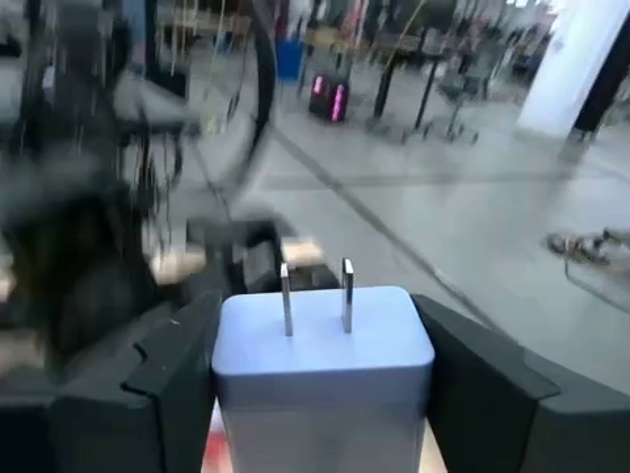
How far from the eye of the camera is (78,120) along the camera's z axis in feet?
0.716

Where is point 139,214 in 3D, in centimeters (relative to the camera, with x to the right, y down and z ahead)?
(-8.3, -1.0, 19.6)

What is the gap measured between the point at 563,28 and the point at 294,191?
13.005ft

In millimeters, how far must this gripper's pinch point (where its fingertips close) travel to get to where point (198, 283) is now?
93

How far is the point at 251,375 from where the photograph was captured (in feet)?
0.265

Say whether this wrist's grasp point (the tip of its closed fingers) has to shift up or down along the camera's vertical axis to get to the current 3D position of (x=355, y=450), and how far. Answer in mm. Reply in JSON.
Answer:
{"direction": "down", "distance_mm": 27}

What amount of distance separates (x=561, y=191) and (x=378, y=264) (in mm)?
2559

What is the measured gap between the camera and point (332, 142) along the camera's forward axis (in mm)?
4459

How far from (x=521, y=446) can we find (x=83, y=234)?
0.572 feet

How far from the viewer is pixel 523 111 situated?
18.377ft

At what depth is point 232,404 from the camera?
8.4 centimetres

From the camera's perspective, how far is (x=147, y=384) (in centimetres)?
6.0

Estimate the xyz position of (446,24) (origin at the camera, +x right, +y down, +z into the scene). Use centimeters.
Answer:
(135.7, -220.5, 459.7)

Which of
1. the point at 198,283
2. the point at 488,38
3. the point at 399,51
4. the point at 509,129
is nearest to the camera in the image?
the point at 198,283

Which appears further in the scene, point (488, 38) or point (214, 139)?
point (488, 38)

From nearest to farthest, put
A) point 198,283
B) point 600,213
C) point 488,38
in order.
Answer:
1. point 198,283
2. point 600,213
3. point 488,38

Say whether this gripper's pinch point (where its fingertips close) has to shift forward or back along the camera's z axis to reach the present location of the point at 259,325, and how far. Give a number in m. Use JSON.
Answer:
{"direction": "back", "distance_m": 0.019}

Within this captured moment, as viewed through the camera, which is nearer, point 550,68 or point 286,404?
point 286,404

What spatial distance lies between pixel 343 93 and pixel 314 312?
5.230 m

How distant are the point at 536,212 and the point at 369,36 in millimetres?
2662

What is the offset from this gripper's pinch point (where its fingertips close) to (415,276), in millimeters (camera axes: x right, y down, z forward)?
(581, 217, 2470)

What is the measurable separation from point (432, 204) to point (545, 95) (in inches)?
117.62

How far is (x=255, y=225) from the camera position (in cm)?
21.9

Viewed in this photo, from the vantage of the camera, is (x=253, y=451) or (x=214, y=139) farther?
(x=214, y=139)

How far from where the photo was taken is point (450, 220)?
3.305m

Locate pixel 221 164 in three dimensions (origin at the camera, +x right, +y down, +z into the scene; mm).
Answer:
(-786, -593, 3506)

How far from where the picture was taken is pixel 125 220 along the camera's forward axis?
18.9 centimetres
